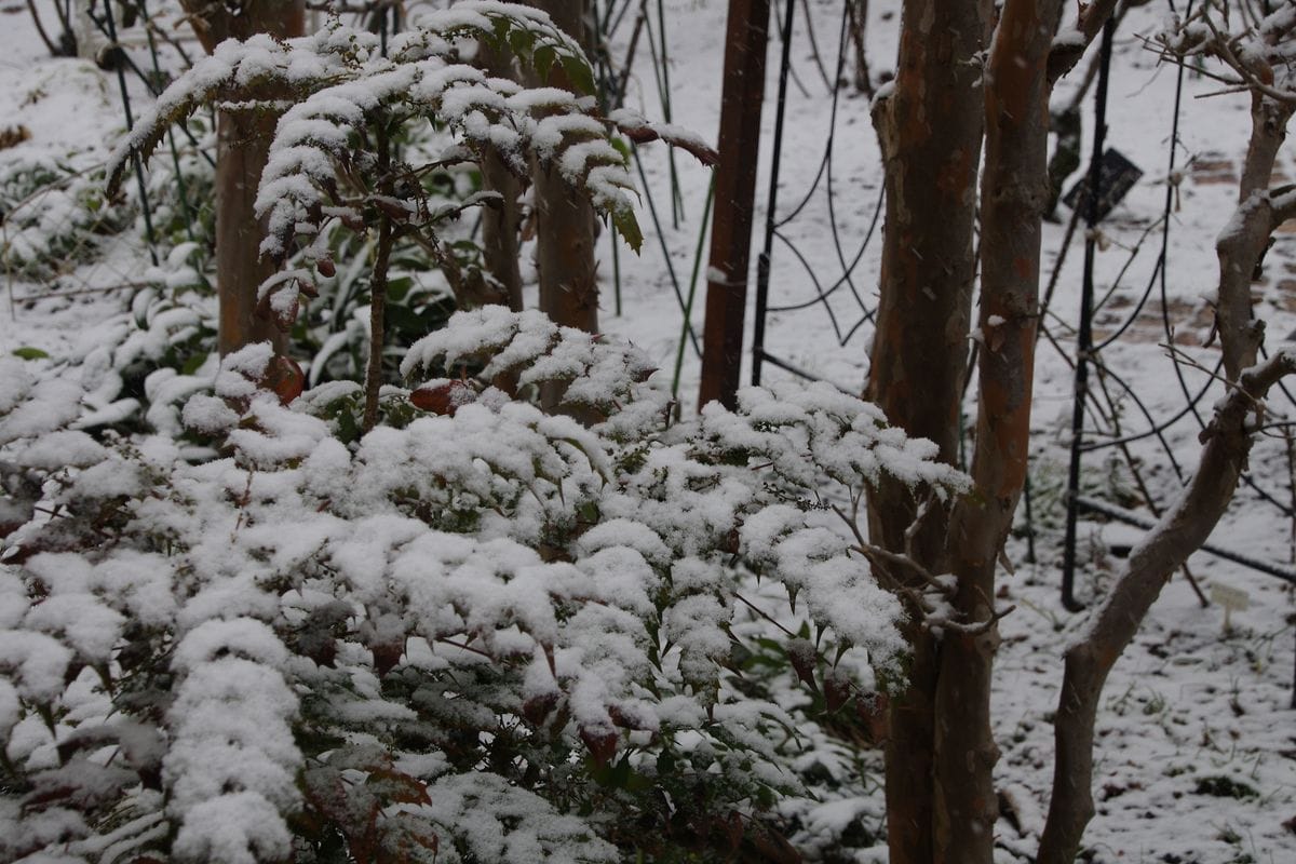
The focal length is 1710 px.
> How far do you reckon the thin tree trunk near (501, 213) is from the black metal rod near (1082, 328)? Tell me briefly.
About 115 cm, straight-line.
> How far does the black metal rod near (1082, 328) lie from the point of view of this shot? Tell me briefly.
I'd say 325 cm.
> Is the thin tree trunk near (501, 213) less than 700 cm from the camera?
Yes
